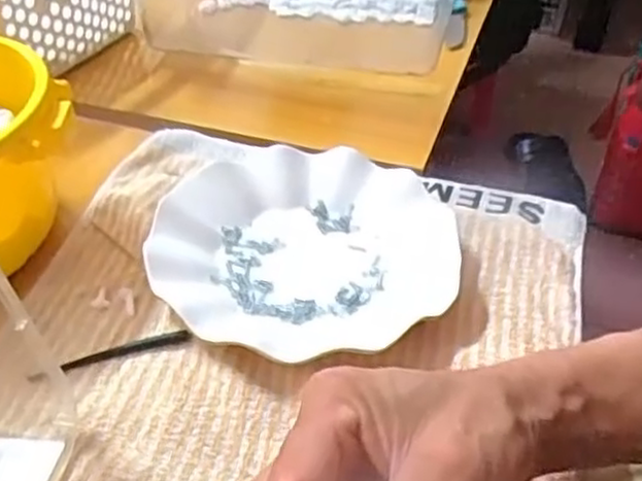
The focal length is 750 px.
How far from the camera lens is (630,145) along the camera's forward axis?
118.8cm

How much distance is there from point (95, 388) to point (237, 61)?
1.178 ft

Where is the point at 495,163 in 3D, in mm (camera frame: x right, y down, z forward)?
(304, -135, 1327)

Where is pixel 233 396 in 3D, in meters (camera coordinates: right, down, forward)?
(-0.045, 0.080, 0.385)

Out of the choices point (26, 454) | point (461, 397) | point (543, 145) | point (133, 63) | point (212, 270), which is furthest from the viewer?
point (543, 145)

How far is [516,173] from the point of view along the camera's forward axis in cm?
133.7

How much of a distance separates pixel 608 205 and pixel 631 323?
197mm

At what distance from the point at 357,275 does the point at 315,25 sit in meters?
0.371

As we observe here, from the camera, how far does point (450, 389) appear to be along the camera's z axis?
276mm

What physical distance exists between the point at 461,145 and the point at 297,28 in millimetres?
699

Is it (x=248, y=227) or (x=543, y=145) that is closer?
(x=248, y=227)

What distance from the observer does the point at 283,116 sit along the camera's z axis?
23.90 inches

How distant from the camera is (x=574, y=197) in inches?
52.89

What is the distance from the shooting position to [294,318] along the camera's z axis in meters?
0.428

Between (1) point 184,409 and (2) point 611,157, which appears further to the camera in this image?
(2) point 611,157

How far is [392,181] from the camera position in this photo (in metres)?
0.509

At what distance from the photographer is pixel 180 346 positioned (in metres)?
0.412

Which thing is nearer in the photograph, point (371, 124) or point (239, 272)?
point (239, 272)

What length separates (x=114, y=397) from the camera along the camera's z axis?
387mm

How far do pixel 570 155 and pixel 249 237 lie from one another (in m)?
0.998

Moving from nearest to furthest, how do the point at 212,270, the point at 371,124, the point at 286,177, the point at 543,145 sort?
the point at 212,270 < the point at 286,177 < the point at 371,124 < the point at 543,145

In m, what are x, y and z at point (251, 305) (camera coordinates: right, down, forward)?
(-0.040, 0.038, 0.433)

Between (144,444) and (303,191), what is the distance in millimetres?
210
